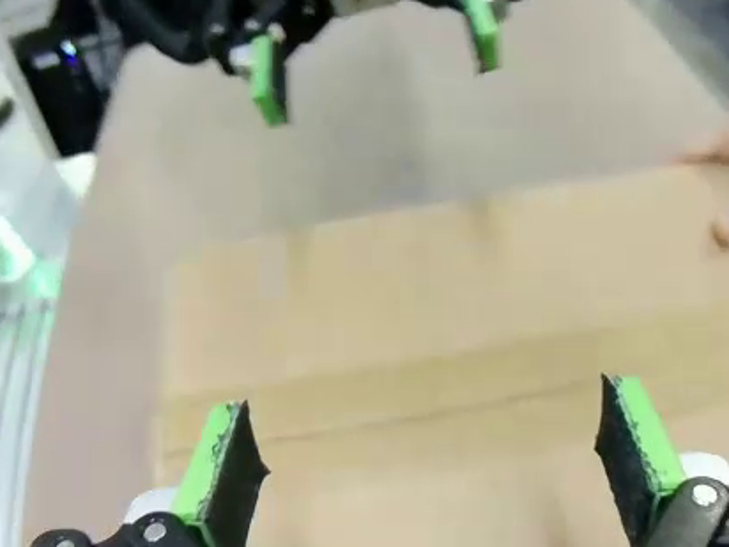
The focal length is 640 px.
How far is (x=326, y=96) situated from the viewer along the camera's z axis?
0.603m

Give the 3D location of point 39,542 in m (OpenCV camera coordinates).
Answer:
(-0.055, 0.046, 0.094)

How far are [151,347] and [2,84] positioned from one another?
34.8 cm

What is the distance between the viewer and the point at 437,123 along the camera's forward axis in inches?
21.83

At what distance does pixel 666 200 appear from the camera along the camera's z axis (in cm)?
32.4

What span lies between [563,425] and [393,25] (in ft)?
1.806

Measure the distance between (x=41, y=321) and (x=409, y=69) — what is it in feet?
1.512

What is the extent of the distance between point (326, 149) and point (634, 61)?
0.330 m

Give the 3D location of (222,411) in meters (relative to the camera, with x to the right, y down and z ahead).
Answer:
(-0.030, 0.029, 0.134)

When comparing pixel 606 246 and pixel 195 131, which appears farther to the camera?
pixel 195 131

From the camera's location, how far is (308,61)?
65.1cm

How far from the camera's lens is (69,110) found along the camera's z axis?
1.647 meters

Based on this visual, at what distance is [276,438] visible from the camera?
0.847 feet

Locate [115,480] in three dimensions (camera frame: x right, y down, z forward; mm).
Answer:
(-153, 126, 363)

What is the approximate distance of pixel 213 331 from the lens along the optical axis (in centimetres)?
29.7

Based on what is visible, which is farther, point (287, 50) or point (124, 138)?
point (124, 138)

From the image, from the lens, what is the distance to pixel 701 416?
24.0 centimetres

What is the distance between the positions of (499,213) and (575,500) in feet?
0.516

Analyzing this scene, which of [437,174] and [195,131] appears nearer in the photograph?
[437,174]

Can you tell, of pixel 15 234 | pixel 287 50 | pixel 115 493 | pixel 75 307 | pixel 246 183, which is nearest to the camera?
pixel 287 50

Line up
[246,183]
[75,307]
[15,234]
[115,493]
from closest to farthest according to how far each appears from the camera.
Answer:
[115,493] < [75,307] < [246,183] < [15,234]

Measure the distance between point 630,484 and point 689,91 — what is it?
1.841 ft

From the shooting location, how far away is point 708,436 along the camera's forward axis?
0.234m
